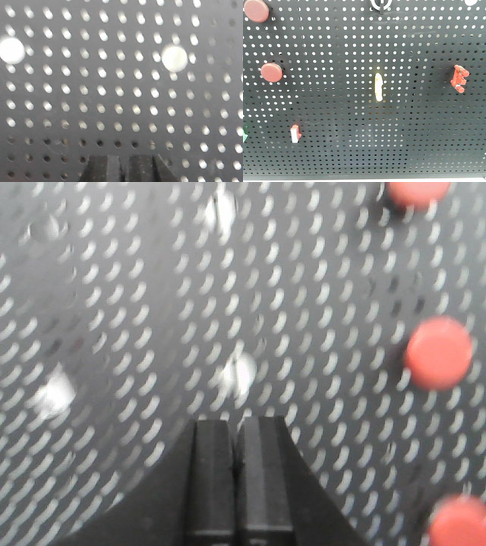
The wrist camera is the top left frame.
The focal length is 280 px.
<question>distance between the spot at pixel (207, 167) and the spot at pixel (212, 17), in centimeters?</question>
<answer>13.5 centimetres.</answer>
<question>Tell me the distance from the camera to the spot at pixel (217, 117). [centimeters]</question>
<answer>25.6 centimetres.</answer>
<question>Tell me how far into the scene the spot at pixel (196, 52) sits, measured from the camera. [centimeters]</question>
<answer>25.4 centimetres.</answer>
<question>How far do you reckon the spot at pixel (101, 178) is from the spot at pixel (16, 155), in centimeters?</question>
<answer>18.7 centimetres.</answer>
